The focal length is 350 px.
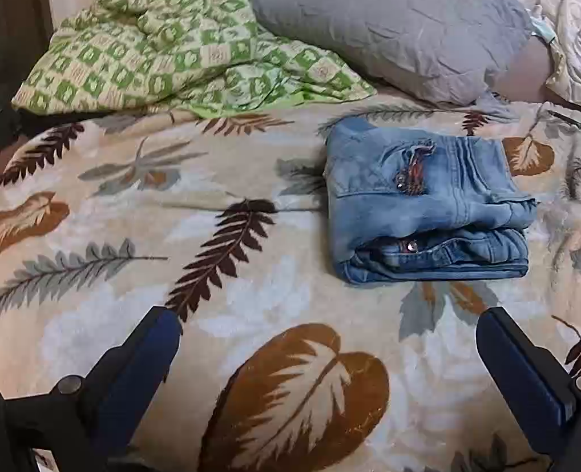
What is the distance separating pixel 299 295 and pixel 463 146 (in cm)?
25.6

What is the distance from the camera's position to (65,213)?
36.9 cm

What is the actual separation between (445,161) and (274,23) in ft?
1.502

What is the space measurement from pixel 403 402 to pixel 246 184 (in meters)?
0.294

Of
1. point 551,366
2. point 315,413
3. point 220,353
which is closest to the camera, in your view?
point 551,366

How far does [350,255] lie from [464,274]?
4.48 inches

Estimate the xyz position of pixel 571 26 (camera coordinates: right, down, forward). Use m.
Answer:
(0.686, -0.511, 0.536)

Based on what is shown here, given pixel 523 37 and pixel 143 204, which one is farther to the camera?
pixel 523 37

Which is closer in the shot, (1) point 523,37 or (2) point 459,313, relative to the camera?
(2) point 459,313

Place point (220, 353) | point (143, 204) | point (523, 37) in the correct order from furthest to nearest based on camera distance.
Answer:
1. point (523, 37)
2. point (143, 204)
3. point (220, 353)

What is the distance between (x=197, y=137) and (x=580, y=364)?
550mm

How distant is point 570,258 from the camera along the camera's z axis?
11.53 inches

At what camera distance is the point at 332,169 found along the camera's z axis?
1.177 ft

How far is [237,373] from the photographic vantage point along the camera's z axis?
0.813ft

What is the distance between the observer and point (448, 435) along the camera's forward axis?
20.6 cm

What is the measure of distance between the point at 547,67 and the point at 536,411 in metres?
0.877

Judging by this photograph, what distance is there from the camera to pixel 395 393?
0.763 feet

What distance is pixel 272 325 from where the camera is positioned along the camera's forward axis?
0.911 ft

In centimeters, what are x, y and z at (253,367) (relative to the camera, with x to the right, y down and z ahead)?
(-2.9, 9.9, 25.2)

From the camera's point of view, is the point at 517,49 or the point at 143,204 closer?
the point at 143,204

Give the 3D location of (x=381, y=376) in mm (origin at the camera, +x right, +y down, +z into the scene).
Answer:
(66, 107, 242)

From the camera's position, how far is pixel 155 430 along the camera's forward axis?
0.711ft

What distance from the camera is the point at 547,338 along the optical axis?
0.243 metres
